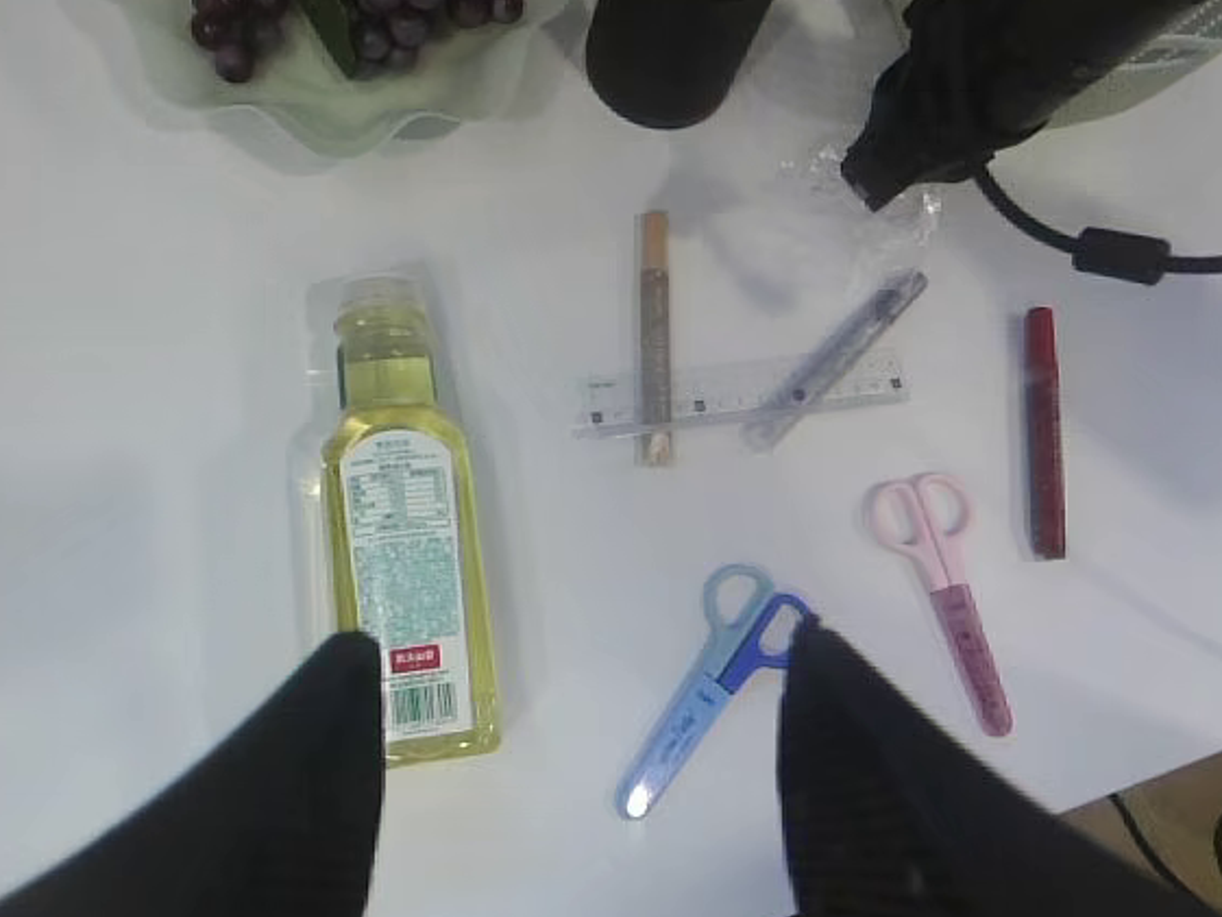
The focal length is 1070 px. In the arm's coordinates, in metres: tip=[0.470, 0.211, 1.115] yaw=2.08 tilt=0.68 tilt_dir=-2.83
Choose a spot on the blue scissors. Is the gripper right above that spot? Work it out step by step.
Blue scissors: at (735, 654)
Spot straight below the gripper: (444, 735)
Error right in the image: about 0.130 m
Error up in the image: about 0.038 m
Image right, in the arm's axes = (cos(yaw), sin(yaw)) = (cos(2.08), sin(2.08)) = (-0.487, 0.873)
Image up, in the arm's axes = (-sin(yaw), cos(yaw)) = (-0.873, -0.487)
Move = error right * image right + error up * image up = 0.130 * (-0.487, 0.873) + 0.038 * (-0.873, -0.487) = (-0.096, 0.095) m
New position = tip + move = (0.470, 0.211) + (-0.096, 0.095) = (0.374, 0.306) m
Distance to move = sqrt((-0.096)^2 + 0.095^2) = 0.135 m
Lined up (within 0.02 m)? 0.135 >= 0.02, so no
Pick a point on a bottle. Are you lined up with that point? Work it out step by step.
Bottle: at (401, 506)
Spot straight below the gripper: (444, 735)
Error right in the image: about -0.021 m
Error up in the image: about 0.085 m
Image right, in the arm's axes = (cos(yaw), sin(yaw)) = (cos(2.08), sin(2.08)) = (-0.487, 0.873)
Image up, in the arm's axes = (-sin(yaw), cos(yaw)) = (-0.873, -0.487)
Move = error right * image right + error up * image up = -0.021 * (-0.487, 0.873) + 0.085 * (-0.873, -0.487) = (-0.064, -0.060) m
New position = tip + move = (0.470, 0.211) + (-0.064, -0.060) = (0.406, 0.151) m
Distance to move = sqrt((-0.064)^2 + (-0.060)^2) = 0.088 m
Lined up (within 0.02 m)? 0.088 >= 0.02, so no
